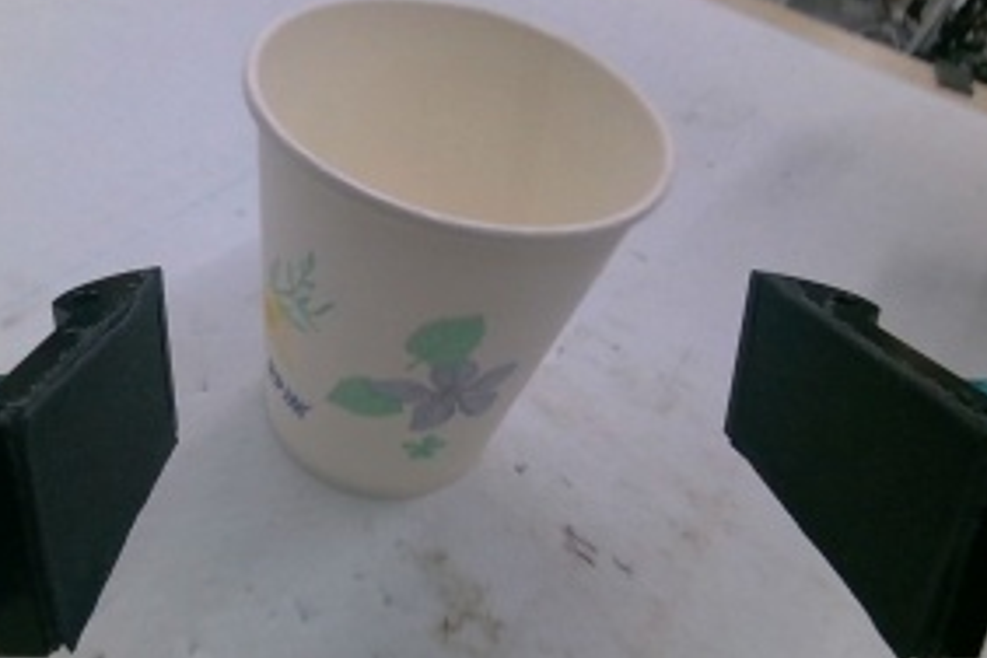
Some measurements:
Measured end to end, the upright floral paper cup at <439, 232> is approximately 8.8 cm.
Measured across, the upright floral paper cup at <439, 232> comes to 5.7 cm.
